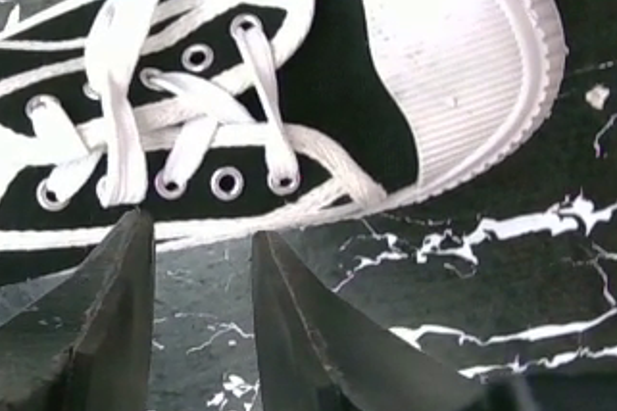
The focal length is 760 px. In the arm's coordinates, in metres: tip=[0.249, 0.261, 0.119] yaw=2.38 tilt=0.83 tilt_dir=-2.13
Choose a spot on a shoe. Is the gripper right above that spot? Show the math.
Shoe: pixel (321, 62)
Where the gripper would land: (239, 209)
Offset right in the image ≈ 0.021 m
Offset up in the image ≈ 0.039 m
Image right, in the arm's axes = (cos(yaw), sin(yaw)) = (cos(2.38), sin(2.38)) = (-0.724, 0.690)
Image up, in the arm's axes = (-sin(yaw), cos(yaw)) = (-0.690, -0.724)
Move = offset right × image right + offset up × image up = 0.021 × (-0.724, 0.690) + 0.039 × (-0.690, -0.724) = (-0.042, -0.014) m
New position = tip + move = (0.249, 0.261) + (-0.042, -0.014) = (0.207, 0.247) m
Distance to move = √((-0.042)² + (-0.014)²) = 0.044 m
Lined up (within 0.02 m)? 0.044 ≥ 0.02, so no
